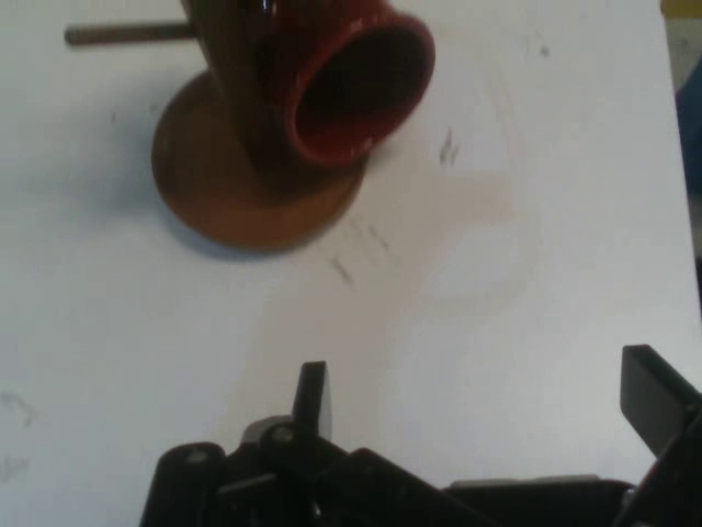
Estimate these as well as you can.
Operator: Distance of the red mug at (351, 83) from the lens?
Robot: 43.2 centimetres
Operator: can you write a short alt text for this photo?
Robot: a robot gripper reaches over a scuffed white table toward a wooden stand and the things on it.
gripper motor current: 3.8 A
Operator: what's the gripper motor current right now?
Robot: the gripper motor current is 3.8 A.
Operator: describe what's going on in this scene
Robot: a glossy red mug is tilted with its opening showing, next to a wooden stand with a round base and a peg sticking out. they're on a white surface with some dark scuffs and faint tan marks. black gripper parts show along the bottom of the view.
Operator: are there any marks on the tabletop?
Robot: yes, there are a few
